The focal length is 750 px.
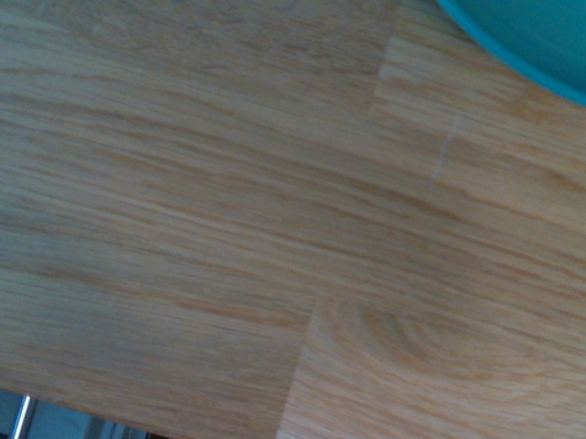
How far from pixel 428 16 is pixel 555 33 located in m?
0.03

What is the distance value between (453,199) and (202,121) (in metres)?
0.07

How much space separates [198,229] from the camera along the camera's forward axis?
0.21 m

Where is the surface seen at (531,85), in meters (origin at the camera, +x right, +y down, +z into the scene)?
(0.067, -0.037, 0.212)

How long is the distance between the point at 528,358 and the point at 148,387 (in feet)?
0.35

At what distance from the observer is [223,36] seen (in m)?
0.21

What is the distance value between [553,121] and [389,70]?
0.157 ft

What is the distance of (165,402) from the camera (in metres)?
0.21

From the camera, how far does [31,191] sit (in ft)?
0.69

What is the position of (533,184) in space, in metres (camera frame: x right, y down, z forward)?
(0.067, -0.010, 0.211)

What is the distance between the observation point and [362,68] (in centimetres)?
21.2

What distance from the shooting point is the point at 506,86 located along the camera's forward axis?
0.696ft

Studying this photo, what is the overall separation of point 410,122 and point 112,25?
8.8 cm

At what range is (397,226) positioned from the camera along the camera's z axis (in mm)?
210

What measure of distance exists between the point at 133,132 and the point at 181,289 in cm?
4.6

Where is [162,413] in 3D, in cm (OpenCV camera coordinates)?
(-3.6, 5.4, 20.8)

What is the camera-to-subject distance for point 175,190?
0.21 m

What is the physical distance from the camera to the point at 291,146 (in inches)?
8.30
